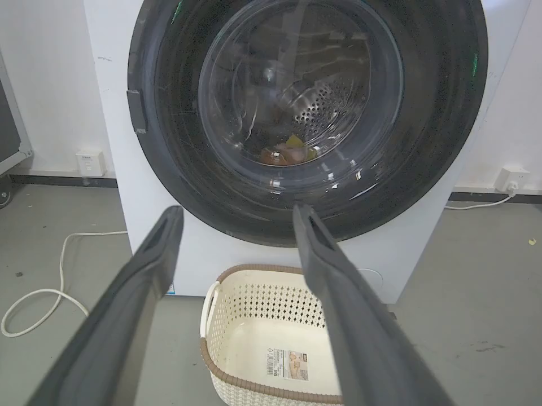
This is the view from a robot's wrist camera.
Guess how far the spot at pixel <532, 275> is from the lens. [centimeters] The camera is 85.9 cm from the spot at pixel <532, 275>.
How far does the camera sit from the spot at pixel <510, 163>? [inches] About 44.8 in.
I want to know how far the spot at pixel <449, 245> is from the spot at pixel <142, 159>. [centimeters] ~96.4 cm
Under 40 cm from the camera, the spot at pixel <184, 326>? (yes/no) no
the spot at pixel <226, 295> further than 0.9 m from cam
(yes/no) no
